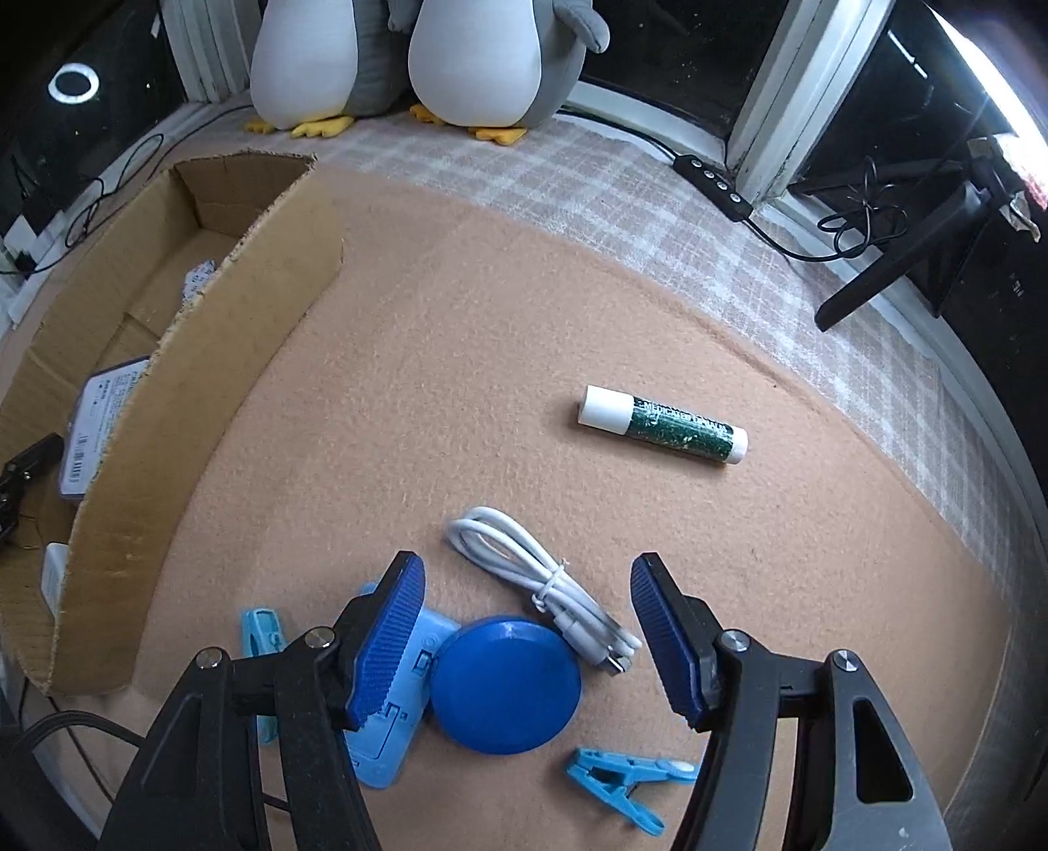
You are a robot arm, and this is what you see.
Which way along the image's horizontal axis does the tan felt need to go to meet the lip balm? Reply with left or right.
Right
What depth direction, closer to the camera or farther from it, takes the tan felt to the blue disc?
Closer
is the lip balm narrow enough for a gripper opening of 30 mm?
Yes
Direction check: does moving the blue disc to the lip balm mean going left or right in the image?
Right
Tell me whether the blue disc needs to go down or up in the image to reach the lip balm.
Up
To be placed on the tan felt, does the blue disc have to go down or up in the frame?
Up
